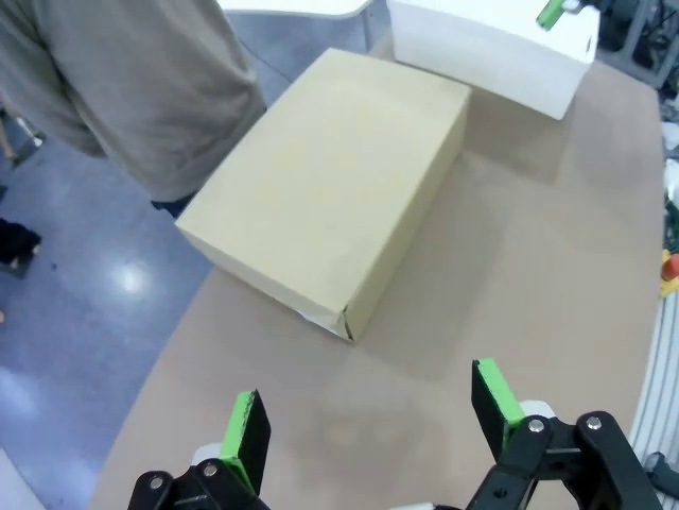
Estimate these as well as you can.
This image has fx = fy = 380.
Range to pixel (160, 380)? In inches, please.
18

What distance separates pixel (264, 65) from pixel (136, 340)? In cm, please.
174

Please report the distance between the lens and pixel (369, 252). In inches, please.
14

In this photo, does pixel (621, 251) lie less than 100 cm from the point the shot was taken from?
Yep

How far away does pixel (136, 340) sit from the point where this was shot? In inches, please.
56

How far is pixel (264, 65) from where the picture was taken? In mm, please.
2081

